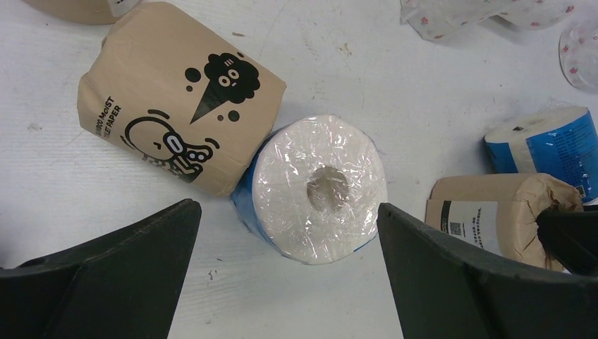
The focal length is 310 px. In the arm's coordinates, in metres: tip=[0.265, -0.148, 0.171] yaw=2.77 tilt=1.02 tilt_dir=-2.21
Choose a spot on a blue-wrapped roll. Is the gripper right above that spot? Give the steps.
Blue-wrapped roll: at (317, 187)
Going straight down, the gripper lands at: (253, 204)
Gap right in the picture ≈ 0.046 m
Gap up in the picture ≈ 0.012 m
Picture right, in the arm's axes = (cos(yaw), sin(yaw)) = (cos(2.77), sin(2.77)) = (-0.932, 0.363)
Picture up, in the arm's axes = (-sin(yaw), cos(yaw)) = (-0.363, -0.932)
Move = gap right * picture right + gap up * picture up = 0.046 * (-0.932, 0.363) + 0.012 * (-0.363, -0.932) = (-0.047, 0.006) m
New position = tip + move = (0.265, -0.148) + (-0.047, 0.006) = (0.218, -0.142) m
Distance to move = sqrt((-0.047)^2 + 0.006^2) = 0.047 m
Lined up (within 0.02 m)? 0.047 >= 0.02, so no
